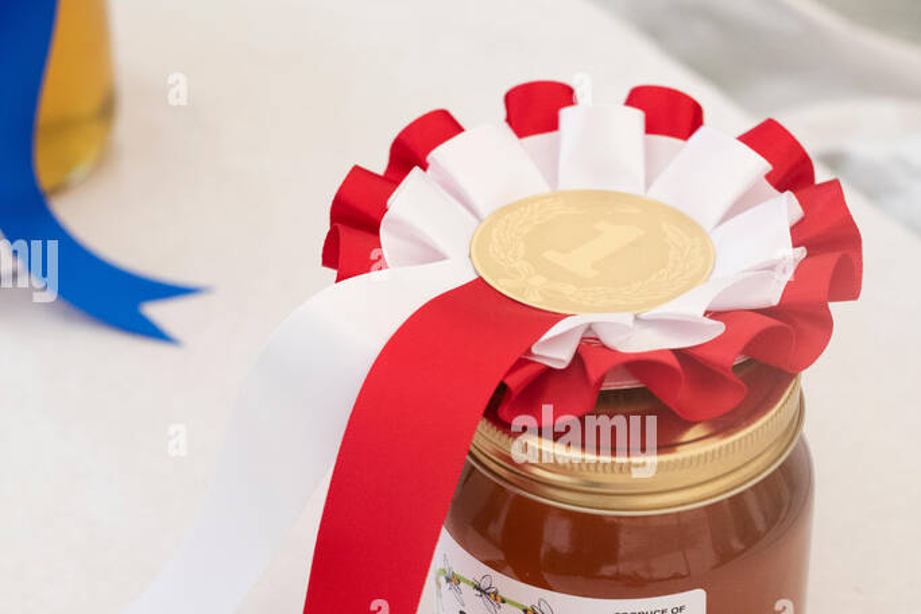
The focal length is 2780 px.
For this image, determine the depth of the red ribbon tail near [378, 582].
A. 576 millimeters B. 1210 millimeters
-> A.
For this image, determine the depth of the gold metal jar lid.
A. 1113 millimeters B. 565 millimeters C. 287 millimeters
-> B.
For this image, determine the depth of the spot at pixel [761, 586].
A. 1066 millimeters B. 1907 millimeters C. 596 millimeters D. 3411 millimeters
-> C.
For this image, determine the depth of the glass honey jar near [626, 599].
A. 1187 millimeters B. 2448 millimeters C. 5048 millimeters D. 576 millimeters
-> D.
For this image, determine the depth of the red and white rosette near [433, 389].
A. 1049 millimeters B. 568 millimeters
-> B.
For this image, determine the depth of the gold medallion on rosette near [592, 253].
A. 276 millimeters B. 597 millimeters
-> B.
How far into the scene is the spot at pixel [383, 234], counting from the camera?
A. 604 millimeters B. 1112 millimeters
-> A.
